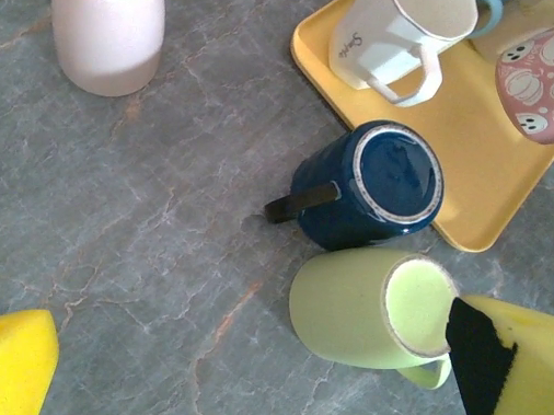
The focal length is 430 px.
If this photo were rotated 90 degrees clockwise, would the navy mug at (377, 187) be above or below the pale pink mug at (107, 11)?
below

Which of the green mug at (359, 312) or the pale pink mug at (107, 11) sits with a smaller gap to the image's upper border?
the pale pink mug

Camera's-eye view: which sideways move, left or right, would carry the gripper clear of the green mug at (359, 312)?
left

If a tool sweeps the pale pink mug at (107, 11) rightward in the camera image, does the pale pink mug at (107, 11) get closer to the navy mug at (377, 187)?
yes

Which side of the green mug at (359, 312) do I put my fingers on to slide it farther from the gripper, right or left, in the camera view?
left

